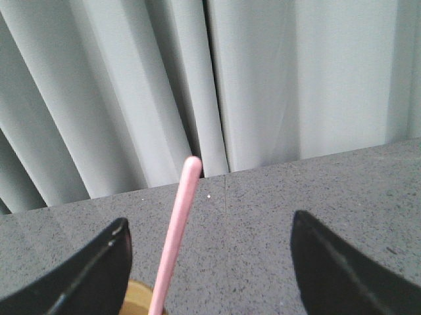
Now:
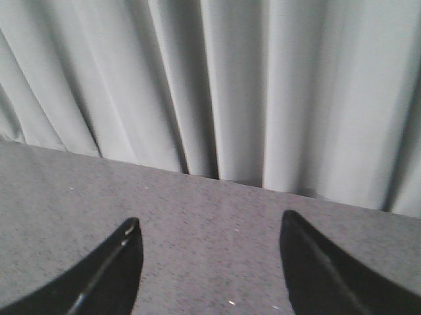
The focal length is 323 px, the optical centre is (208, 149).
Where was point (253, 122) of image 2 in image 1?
[55, 137]
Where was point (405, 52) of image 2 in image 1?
[131, 31]
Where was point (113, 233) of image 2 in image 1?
on the gripper
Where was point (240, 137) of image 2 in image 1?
[47, 156]
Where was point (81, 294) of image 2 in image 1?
on the gripper
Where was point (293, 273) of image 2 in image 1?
on the gripper
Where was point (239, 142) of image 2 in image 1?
[48, 162]
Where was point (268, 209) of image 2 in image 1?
[90, 216]
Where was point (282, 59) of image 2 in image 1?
[38, 63]
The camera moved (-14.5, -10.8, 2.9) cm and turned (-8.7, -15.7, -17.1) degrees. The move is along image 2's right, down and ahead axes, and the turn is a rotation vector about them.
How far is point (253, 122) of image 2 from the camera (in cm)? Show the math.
In image 1: (55, 137)
Lens distortion: small
Without the rotation = (55, 137) rotated by (8.7, 15.7, 17.1) degrees = (166, 61)
Shift in x = 166 − 253 = -87 px
Pixels from centre = 166 − 208 = -42 px
Depth = (focal length × move right − pixels from centre × move ahead) ÷ shift = (323 × (-14.5) − (-42) × 2.9) ÷ (-87) = (-4683.5 − (-121.8)) ÷ (-87) = -4561.7 ÷ (-87) = 52.4 cm
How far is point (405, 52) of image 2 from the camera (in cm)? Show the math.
In image 1: (131, 31)
Lens distortion: small
Without the rotation = (131, 31) rotated by (8.7, 15.7, 17.1) degrees = (265, -31)
Shift in x = 265 − 405 = -140 px
Pixels from centre = 265 − 208 = 57 px
Depth = (focal length × move right − pixels from centre × move ahead) ÷ shift = (323 × (-14.5) − 57 × 2.9) ÷ (-140) = (-4683.5 − 165.3) ÷ (-140) = -4848.8 ÷ (-140) = 34.6 cm
